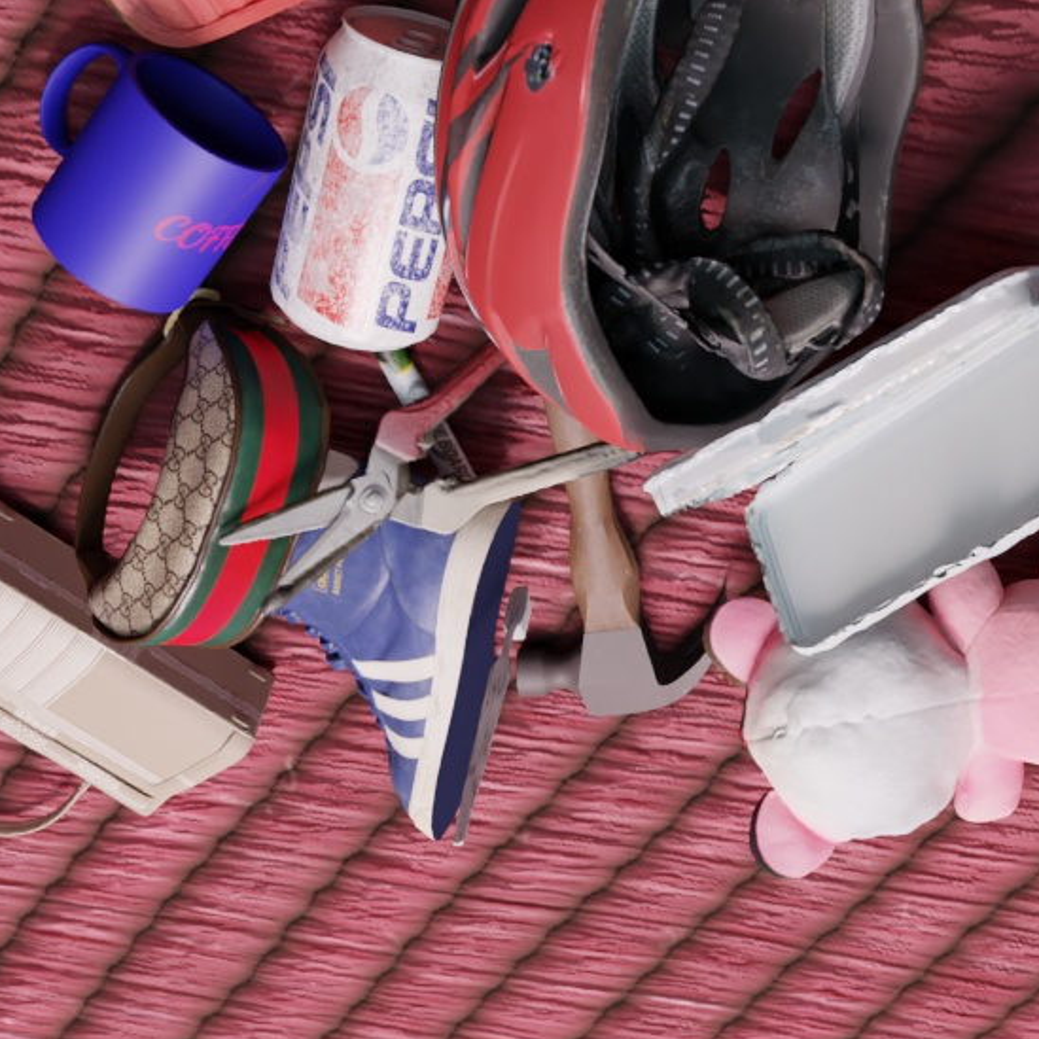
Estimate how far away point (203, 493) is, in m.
0.775
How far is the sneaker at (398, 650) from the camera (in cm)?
87.3
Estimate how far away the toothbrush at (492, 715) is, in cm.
79.6
